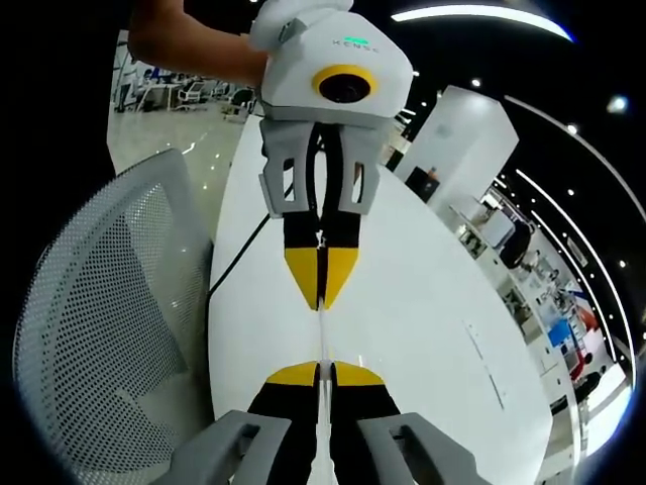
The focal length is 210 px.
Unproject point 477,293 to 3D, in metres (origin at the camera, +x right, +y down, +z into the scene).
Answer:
(0.608, 0.140, 0.674)

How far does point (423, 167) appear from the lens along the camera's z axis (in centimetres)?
249.4

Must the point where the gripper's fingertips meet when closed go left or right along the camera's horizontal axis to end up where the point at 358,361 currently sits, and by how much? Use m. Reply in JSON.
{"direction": "right", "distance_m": 0.037}

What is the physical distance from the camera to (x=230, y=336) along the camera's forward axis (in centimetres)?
21.7

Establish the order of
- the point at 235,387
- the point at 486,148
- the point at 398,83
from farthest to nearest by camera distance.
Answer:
the point at 486,148
the point at 235,387
the point at 398,83

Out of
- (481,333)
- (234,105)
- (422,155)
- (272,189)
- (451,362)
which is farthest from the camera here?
(234,105)

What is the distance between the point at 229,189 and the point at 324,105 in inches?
15.43

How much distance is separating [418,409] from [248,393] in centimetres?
24.4

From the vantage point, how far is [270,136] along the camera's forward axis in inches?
4.78

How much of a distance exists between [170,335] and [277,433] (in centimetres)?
19.1

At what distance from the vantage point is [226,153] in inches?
97.25

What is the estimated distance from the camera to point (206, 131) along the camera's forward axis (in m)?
2.833

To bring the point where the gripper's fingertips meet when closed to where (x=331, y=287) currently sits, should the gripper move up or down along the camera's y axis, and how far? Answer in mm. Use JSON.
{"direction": "up", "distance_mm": 35}

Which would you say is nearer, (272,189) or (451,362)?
(272,189)

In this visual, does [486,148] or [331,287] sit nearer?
[331,287]

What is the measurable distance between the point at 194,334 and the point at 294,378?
0.603ft

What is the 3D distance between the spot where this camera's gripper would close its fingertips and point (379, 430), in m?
0.078

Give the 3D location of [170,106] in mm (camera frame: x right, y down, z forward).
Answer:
(-3604, -3553, 3047)

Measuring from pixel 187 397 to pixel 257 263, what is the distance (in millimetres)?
217

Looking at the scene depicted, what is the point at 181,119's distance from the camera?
9.484 feet

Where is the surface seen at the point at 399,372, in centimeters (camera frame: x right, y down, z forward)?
(11.6, 17.6, 28.0)

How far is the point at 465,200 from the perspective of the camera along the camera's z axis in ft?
7.362

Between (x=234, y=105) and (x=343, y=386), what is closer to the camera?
(x=343, y=386)

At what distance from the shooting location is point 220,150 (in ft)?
8.164

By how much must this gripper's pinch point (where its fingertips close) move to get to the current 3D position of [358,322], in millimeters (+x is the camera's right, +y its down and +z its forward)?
(44, 46, 193)

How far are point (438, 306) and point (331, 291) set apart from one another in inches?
16.92

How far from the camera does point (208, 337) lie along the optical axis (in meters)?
0.202
